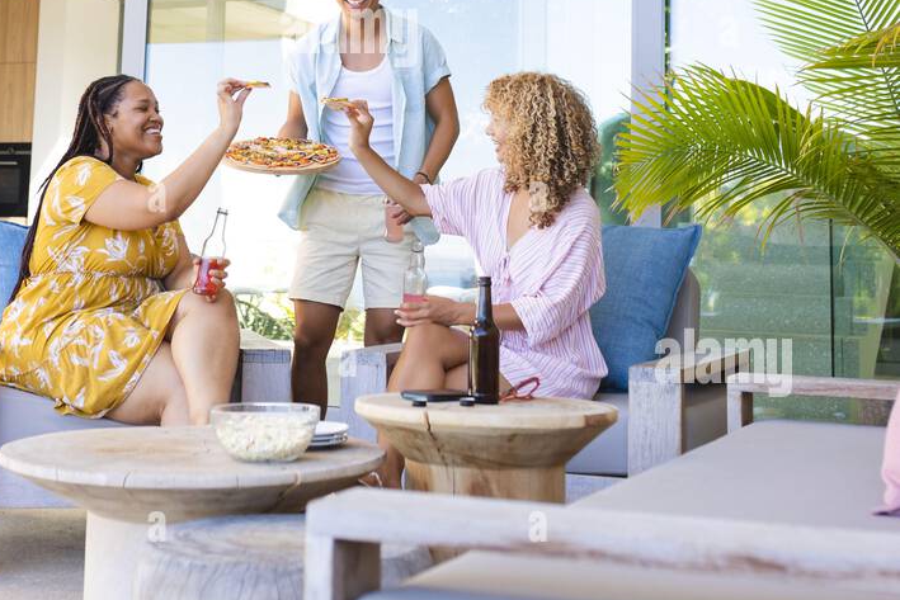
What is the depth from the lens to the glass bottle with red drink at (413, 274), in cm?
306.4
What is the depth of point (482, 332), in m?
2.639
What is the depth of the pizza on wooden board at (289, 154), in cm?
389.8
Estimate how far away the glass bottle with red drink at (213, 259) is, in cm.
314.8
